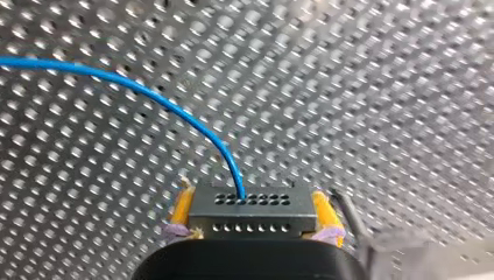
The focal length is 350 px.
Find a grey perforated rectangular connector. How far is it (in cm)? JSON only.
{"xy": [275, 215], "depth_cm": 11.1}
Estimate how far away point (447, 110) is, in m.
0.301
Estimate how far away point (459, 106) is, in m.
0.300
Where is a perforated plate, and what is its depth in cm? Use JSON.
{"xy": [340, 88], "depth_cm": 28.4}
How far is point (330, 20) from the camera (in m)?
0.257
